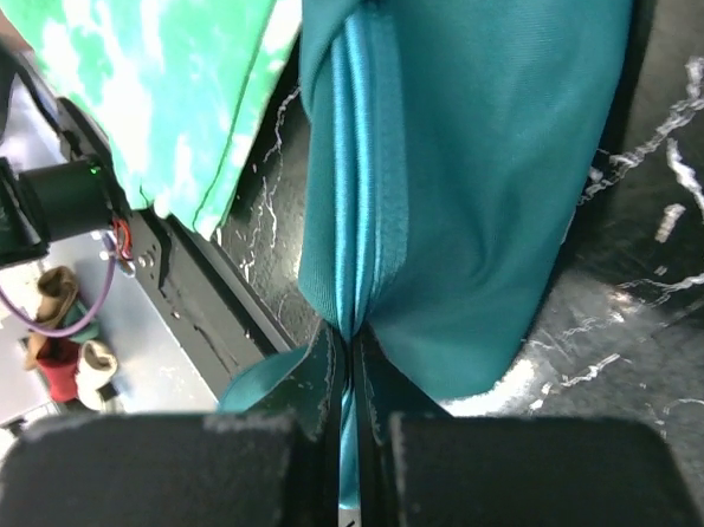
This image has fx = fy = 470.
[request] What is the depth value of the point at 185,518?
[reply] about 3.0 centimetres
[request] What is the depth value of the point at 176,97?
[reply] about 23.9 centimetres
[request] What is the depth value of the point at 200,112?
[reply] about 22.9 centimetres
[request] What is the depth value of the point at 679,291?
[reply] about 12.9 centimetres
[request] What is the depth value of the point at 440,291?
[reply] about 14.2 centimetres
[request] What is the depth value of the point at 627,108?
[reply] about 12.3 centimetres
